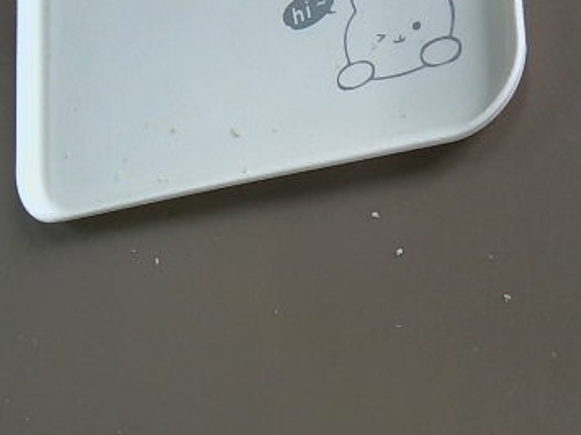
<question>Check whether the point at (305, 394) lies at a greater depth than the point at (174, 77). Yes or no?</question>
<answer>No</answer>
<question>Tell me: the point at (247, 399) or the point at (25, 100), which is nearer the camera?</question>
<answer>The point at (247, 399)</answer>
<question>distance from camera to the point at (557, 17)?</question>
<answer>29.2 cm</answer>
